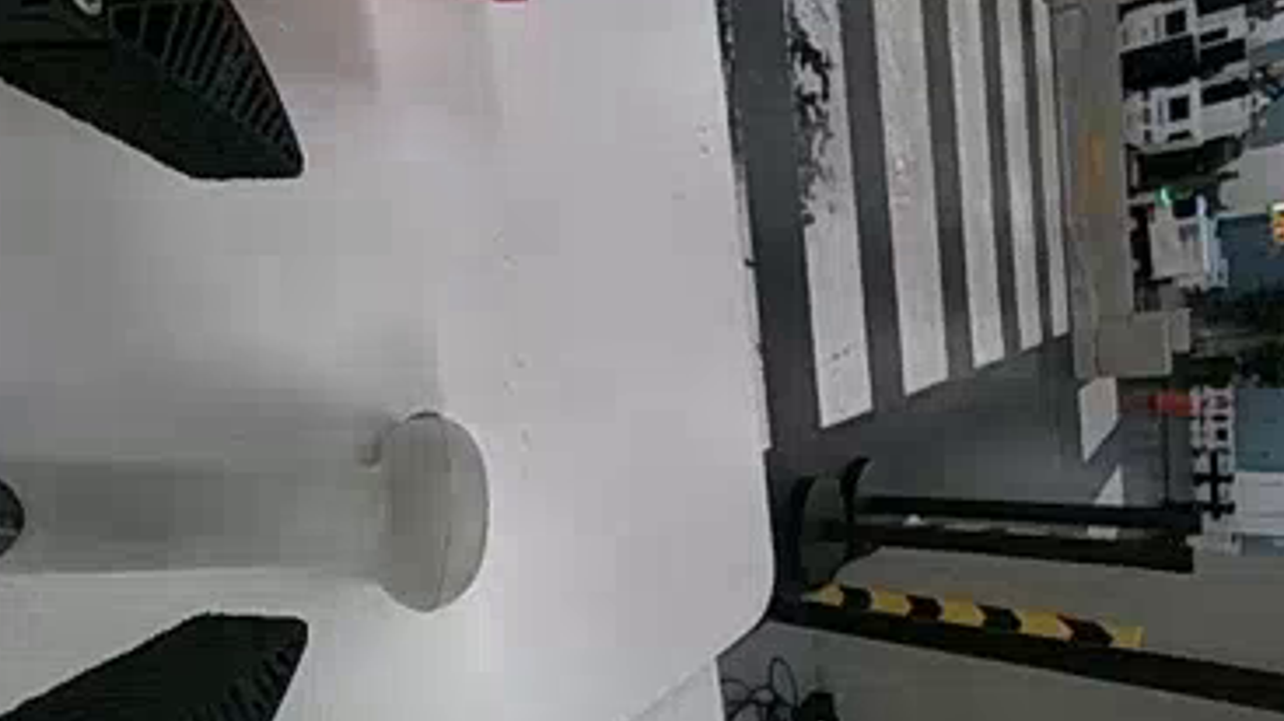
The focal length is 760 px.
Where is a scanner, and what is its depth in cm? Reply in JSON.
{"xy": [432, 512], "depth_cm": 23.1}
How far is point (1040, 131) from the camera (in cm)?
479.6
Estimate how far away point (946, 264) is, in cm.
329.9
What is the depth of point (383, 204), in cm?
30.9
